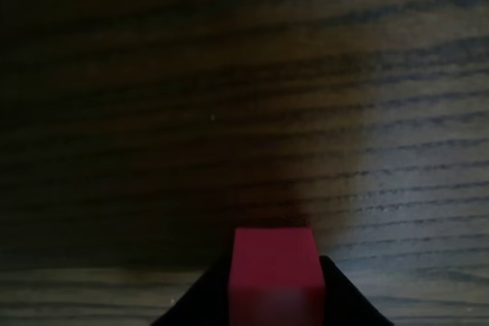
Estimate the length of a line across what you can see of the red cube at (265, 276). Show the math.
Actual span: about 2.5 cm
Endpoints: (230, 276), (322, 276)
Span in the image = 322 - 230 = 92 px
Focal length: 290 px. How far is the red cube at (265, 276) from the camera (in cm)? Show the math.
Distance from the camera = focal length * actual span / span in the image = 290 * 2.5 / 92 = 7.9 cm
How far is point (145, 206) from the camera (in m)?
0.095
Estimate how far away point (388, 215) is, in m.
0.102
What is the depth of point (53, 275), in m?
0.104
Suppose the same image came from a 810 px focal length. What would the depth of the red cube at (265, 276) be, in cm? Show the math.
Distance from the camera = focal length * actual span / span in the image = 810 * 2.5 / 92 = 22.0 cm
